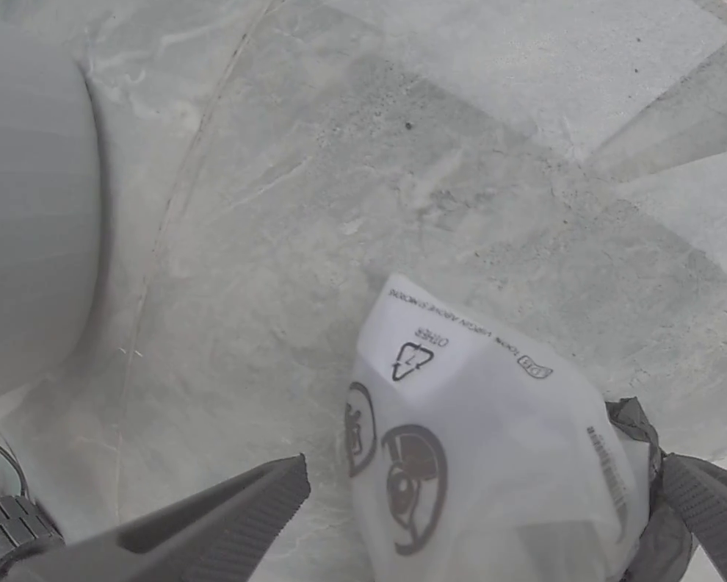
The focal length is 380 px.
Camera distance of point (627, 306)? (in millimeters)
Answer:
104 millimeters
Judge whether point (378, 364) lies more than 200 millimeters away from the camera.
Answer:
No
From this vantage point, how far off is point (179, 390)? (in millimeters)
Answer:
175 millimeters
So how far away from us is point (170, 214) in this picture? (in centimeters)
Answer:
16.5 centimeters
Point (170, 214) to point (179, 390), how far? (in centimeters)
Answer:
7.7 centimeters
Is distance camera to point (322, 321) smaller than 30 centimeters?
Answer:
Yes
